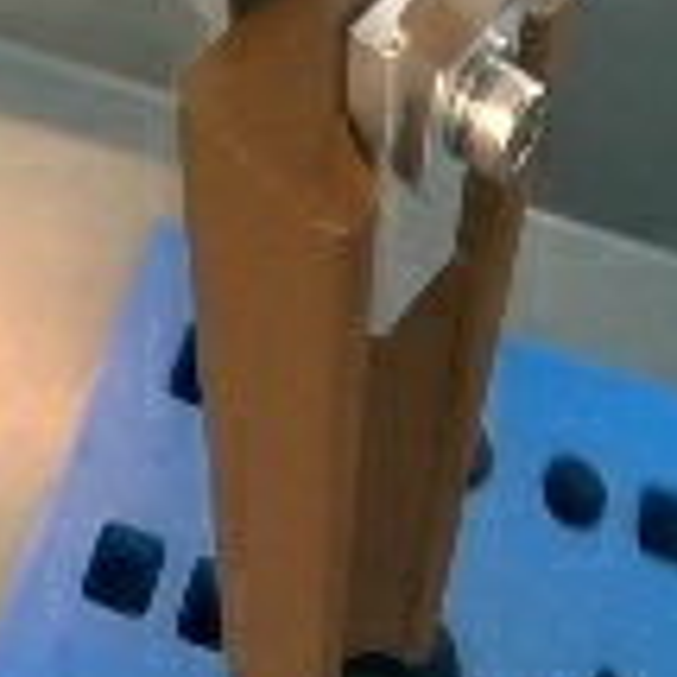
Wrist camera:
Prompt: The surface at (414, 15) to the surface at (370, 180), how far in cm?
Response: ~1.5 centimetres.

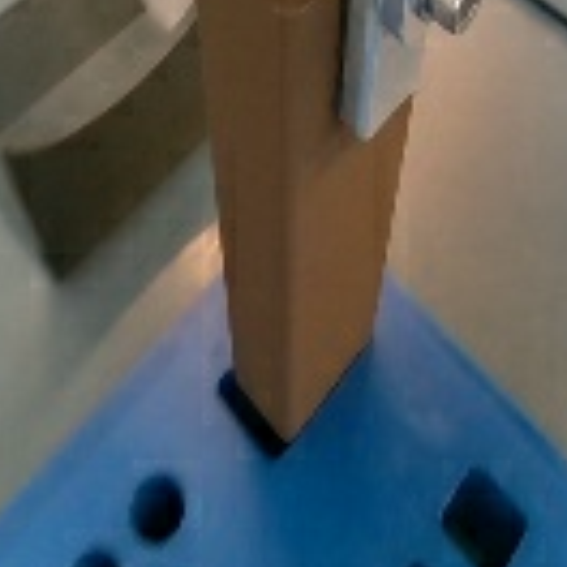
Prompt: The surface at (15, 418) to the surface at (259, 388), how far in cm?
Response: ~13.2 centimetres.

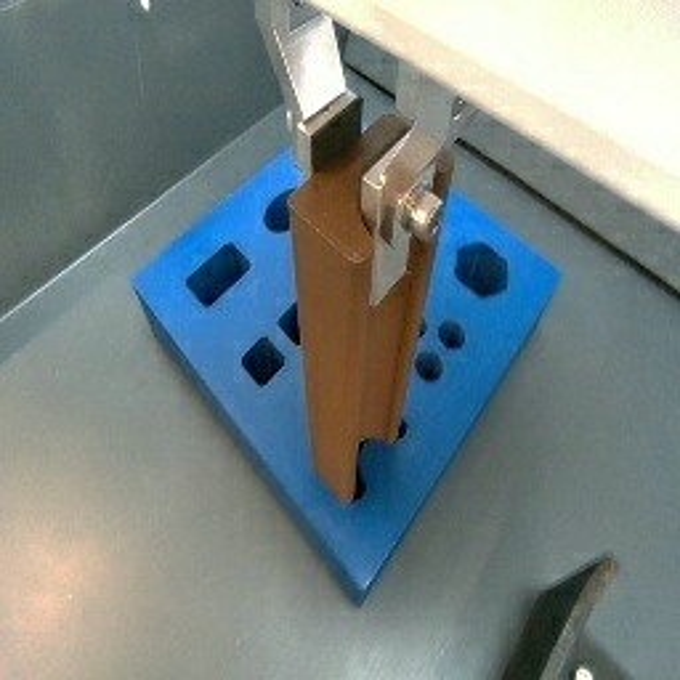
Prompt: The surface at (120, 200) to the surface at (301, 227), how far in cm?
Response: ~33.7 centimetres.

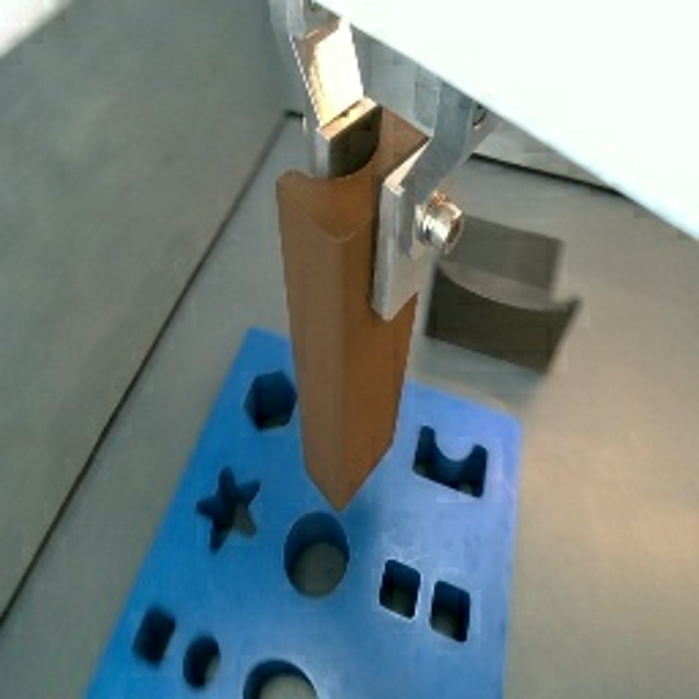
Prompt: The surface at (533, 446) to the surface at (506, 408), how far in cm?
Response: ~3.4 centimetres.

